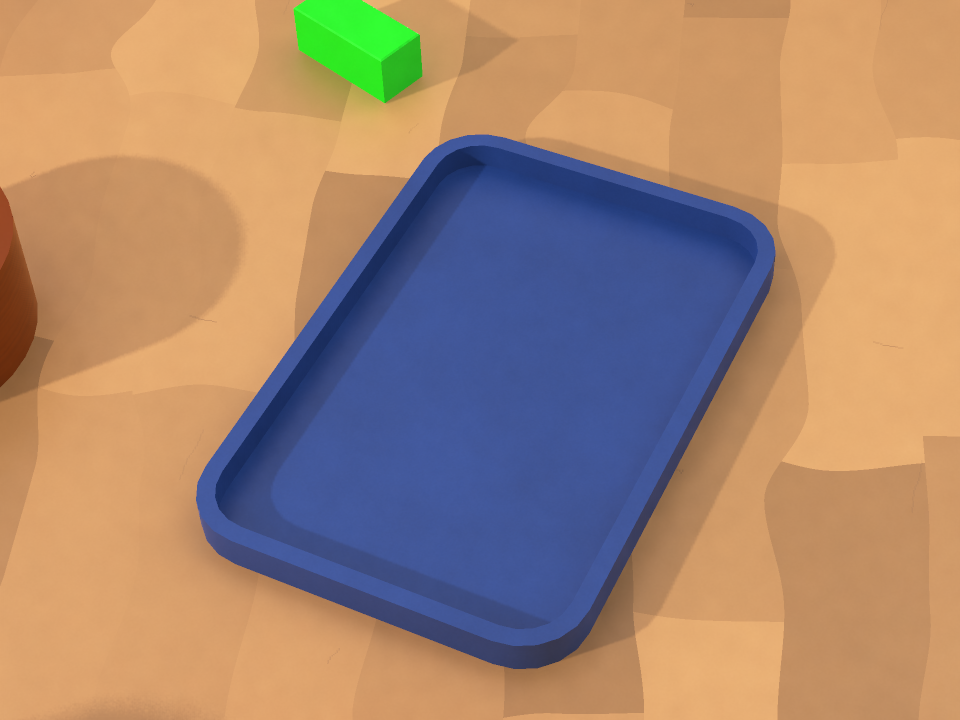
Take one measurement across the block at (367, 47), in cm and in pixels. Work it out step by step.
Real size ≈ 6.1 cm
Opposite edges: (299, 5), (418, 78)
Apparent size = sqrt((418 - 299)^2 + (78 - 5)^2) = 140 px
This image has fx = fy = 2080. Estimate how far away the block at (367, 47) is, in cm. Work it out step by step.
Distance = focal length * real size / apparent size = 2080 * 6.1 / 140 = 90.6 cm
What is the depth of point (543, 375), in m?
0.786
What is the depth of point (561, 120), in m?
0.884
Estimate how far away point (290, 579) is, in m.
0.727
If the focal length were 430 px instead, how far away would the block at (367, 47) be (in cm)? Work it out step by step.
Distance = focal length * real size / apparent size = 430 * 6.1 / 140 = 18.7 cm
